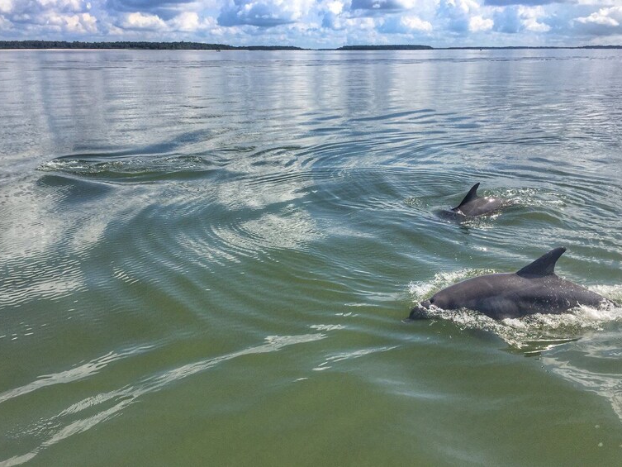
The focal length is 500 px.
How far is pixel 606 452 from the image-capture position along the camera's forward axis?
5163mm

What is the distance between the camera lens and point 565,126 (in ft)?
84.7

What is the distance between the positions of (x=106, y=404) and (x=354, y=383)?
3.03 metres

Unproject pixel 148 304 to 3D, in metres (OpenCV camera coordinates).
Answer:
(-2.74, 1.20, 8.48)

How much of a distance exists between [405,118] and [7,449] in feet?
88.5

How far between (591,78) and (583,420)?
222 feet

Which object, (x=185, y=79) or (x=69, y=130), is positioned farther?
(x=185, y=79)

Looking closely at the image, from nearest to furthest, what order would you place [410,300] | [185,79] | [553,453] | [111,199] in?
[553,453] → [410,300] → [111,199] → [185,79]

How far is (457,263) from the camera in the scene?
32.7 feet

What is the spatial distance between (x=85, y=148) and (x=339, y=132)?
11.5 metres

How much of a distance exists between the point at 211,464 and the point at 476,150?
18.3 metres

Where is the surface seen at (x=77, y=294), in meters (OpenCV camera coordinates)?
(-4.11, 1.07, 8.84)

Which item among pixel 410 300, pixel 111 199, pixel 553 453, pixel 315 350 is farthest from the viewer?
pixel 111 199

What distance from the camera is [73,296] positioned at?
28.8 ft

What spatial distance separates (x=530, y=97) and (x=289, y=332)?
3935 centimetres

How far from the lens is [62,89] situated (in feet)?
148

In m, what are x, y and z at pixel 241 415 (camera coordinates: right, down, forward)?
(-0.80, 2.10, 5.82)

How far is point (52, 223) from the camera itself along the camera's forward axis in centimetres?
1225

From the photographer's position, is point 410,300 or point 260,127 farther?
point 260,127

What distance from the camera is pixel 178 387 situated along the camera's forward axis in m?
6.35

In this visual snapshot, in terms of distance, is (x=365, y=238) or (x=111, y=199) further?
(x=111, y=199)

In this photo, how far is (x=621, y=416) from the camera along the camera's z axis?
222 inches

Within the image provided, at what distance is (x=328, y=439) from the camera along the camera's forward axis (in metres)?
5.43
